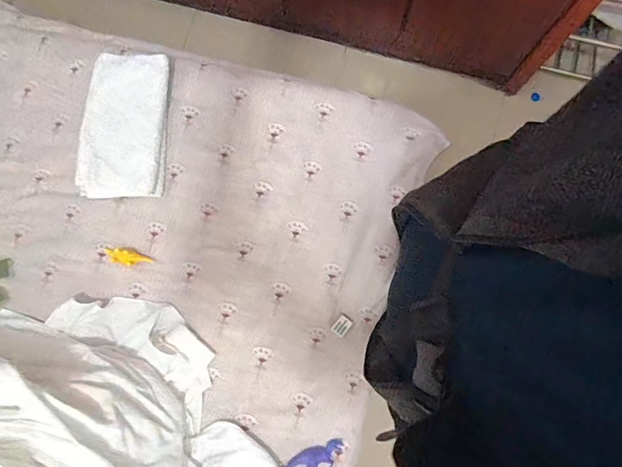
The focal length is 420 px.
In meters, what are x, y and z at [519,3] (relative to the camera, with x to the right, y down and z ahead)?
(0.568, -0.627, 1.143)

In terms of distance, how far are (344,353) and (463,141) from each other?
1.089m

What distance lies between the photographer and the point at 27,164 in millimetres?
1035

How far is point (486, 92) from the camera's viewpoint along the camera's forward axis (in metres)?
1.502

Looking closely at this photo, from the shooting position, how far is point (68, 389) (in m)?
0.798

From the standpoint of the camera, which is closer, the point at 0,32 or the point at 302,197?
the point at 302,197

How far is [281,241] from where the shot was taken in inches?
39.14

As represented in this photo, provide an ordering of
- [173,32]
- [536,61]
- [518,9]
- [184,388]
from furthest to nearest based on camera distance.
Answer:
[173,32] → [536,61] → [518,9] → [184,388]

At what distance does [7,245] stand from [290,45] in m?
1.132

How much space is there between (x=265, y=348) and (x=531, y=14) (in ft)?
3.745

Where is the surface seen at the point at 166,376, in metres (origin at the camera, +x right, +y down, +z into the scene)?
(-0.320, 0.316, 0.925)

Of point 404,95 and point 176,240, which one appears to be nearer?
point 176,240

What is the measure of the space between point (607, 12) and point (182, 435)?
158.2cm

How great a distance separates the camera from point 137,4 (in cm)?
157.5

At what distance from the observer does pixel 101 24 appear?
1554 millimetres

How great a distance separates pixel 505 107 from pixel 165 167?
121.3cm

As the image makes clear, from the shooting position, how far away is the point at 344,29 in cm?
146.5

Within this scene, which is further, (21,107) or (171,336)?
(21,107)

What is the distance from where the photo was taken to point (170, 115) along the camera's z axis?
1025 mm

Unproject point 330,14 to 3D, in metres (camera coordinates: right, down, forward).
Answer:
(0.065, -0.744, 1.423)

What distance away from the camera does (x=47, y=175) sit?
103.1cm

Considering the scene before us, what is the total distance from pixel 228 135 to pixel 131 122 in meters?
0.233

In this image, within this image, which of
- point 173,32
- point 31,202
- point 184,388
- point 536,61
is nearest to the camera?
point 184,388
